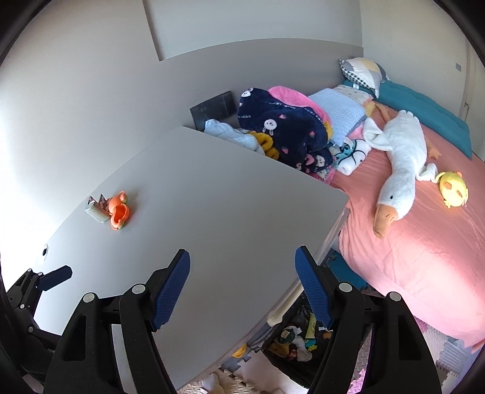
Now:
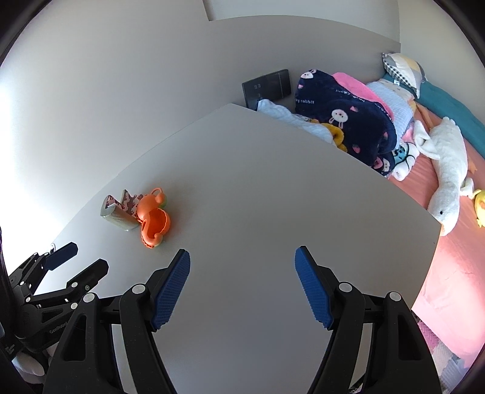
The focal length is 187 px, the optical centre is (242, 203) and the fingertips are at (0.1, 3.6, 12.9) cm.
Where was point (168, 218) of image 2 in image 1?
[128, 210]
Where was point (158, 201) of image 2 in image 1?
[121, 199]
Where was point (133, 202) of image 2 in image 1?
[107, 203]
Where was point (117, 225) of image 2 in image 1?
[95, 217]
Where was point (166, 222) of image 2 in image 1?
[126, 212]
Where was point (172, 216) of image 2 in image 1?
[131, 209]
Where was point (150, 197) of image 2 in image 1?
[117, 197]
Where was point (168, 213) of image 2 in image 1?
[129, 207]
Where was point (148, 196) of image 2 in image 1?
[115, 197]
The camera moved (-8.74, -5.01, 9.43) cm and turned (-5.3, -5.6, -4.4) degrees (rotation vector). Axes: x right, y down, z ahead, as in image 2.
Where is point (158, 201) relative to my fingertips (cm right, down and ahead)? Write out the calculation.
In image 1: (121, 199)
Lens distortion: too large to triangulate
Estimated depth ≈ 22.3 cm
Right of the camera ≈ -10.8 cm
Down from the camera ≈ -0.2 cm
Offset = (right, down, depth) − fingertips = (-10.8, -0.2, 22.3) − (0.1, 3.6, 12.9) = (-10.9, -3.8, 9.4) cm
Between the fingers? no
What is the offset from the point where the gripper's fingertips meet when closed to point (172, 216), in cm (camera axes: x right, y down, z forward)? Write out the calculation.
In image 1: (131, 209)
Lens distortion: significant, but it mostly cancels in the depth
Corrected for the turn = (131, 209) rotated by (5.3, 5.6, 4.4) degrees = (155, 184)
Parallax in y = 184 − 216 = -32 px
Pixels from centre = 184 − 203 = -19 px
Depth = (focal length × move down − pixels from centre × move ahead) / parallax = (187 × (-5.01) − (-19) × 9.43) / (-32) = (-936.87 − (-179.17)) / (-32) = -757.7 / (-32) = 23.7 cm
Right of the camera ≈ -9.3 cm
Down from the camera ≈ 1.7 cm
Offset = (right, down, depth) − fingertips = (-9.3, 1.7, 23.7) − (0.1, 3.6, 12.9) = (-9.4, -1.9, 10.8) cm
Between the fingers? no
